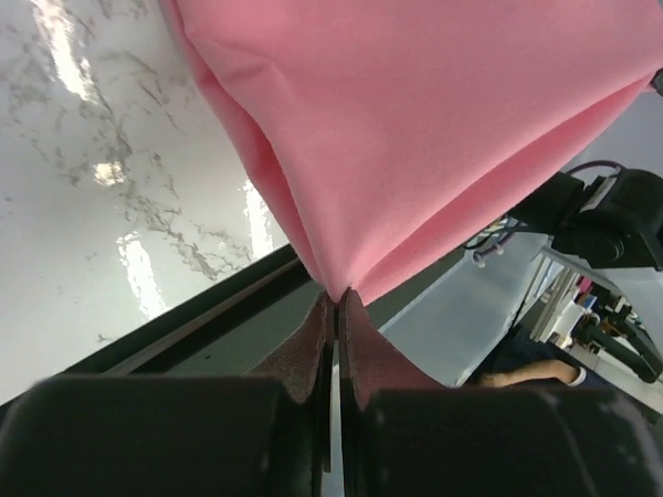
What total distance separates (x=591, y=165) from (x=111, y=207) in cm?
45.2

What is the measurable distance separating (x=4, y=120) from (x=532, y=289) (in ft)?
3.358

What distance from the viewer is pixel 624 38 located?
0.619 ft

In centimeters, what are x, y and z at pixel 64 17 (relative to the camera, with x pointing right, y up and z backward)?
(-7.3, 6.4, -11.9)

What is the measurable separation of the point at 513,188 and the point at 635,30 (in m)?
0.093

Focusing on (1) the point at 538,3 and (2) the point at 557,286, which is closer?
(1) the point at 538,3

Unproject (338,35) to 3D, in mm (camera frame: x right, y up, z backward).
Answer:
(2, 73, -147)

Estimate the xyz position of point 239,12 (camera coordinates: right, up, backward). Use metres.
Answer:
(-0.029, 0.075, -0.137)

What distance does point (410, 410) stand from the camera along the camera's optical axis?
0.032 meters

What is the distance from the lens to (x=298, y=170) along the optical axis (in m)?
0.136

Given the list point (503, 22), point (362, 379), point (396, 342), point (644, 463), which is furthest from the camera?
point (396, 342)

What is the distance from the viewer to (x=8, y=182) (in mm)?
129

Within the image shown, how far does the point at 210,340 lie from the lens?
0.763ft

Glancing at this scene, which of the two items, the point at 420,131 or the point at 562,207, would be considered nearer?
the point at 420,131

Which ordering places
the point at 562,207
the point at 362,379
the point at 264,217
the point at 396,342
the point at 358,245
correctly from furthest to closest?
the point at 396,342 → the point at 562,207 → the point at 264,217 → the point at 358,245 → the point at 362,379

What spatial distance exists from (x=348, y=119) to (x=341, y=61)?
0.070 ft

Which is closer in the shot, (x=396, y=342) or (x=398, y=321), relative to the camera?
(x=398, y=321)

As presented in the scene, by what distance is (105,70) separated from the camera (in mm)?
133

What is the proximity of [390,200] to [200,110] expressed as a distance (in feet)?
0.262

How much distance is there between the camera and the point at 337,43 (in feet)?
0.484

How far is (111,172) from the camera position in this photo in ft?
0.492

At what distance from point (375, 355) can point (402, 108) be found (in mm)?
96

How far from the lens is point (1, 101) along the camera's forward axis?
4.66 inches
